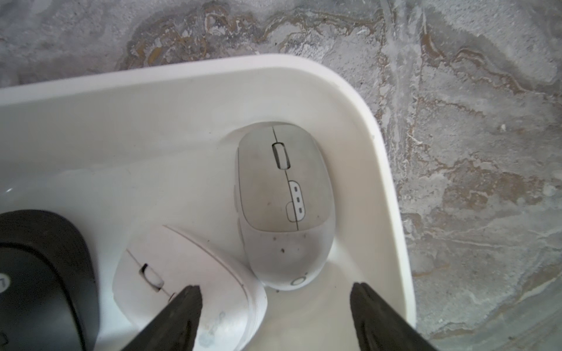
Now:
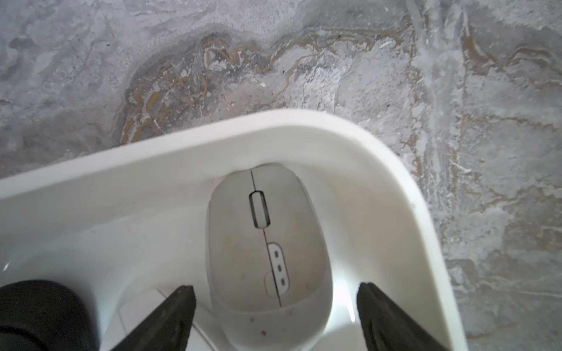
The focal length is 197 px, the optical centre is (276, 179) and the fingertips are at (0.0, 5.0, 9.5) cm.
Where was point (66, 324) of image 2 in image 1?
[68, 249]
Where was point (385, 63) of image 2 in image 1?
[361, 47]
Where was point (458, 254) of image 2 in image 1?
[409, 209]
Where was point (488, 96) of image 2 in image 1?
[438, 84]
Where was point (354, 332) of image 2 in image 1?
[339, 271]
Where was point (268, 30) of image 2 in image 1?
[263, 5]
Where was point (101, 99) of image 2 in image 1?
[102, 48]
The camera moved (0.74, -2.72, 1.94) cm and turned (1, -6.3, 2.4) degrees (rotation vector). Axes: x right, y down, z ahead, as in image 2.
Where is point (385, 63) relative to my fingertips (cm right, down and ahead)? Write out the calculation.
In image 1: (361, 47)
Lens distortion: small, but non-square pixels can throw off triangulation
Depth ≈ 13.6 cm
Right of the camera ≈ 7.6 cm
Down from the camera ≈ -7.5 cm
From the fingertips = (right, down, depth) - fingertips = (7.6, -7.5, 13.6) - (0.0, 5.0, 9.5) = (7.6, -12.5, 4.1) cm
Would the fingertips close on that exact spot? no
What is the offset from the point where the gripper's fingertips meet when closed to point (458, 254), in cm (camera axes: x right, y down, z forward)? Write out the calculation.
In image 1: (409, 209)
Lens distortion: small
With the camera's turn undone = (409, 209) rotated by (-1, 6.3, -2.4) degrees = (445, 209)
Parallax in y = 209 - 254 = -45 px
Pixels from centre = 209 - 179 = 30 px
Depth = (focal length * move down - pixels from centre * move ahead) / parallax = (197 * (-2.72) - 30 * 1.94) / (-45) = (-535.84 - 58.2) / (-45) = -594.04 / (-45) = 13.2 cm
Right of the camera ≈ 12.3 cm
Down from the camera ≈ 4.7 cm
From the fingertips = (right, down, depth) - fingertips = (12.3, 4.7, 13.2) - (0.0, 5.0, 9.5) = (12.3, -0.3, 3.7) cm
Would the fingertips close on that exact spot? no
